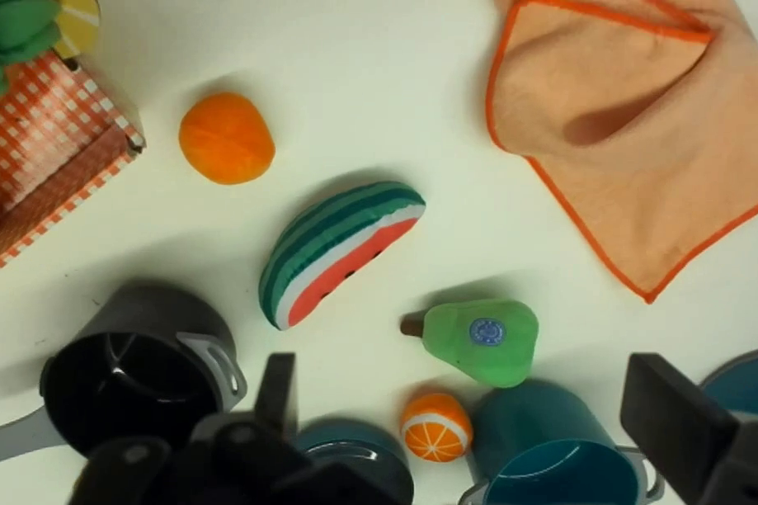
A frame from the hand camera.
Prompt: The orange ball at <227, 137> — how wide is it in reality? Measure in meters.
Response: ~0.052 meters

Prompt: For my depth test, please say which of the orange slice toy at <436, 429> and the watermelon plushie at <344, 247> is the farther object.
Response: the orange slice toy

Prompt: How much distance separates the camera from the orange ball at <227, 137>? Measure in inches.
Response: ~14.0 inches

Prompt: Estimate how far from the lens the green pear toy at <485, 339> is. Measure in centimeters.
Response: ~41.5 centimeters

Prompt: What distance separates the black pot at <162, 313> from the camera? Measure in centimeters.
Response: ~39.0 centimeters

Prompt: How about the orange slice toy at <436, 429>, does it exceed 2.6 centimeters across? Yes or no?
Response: yes

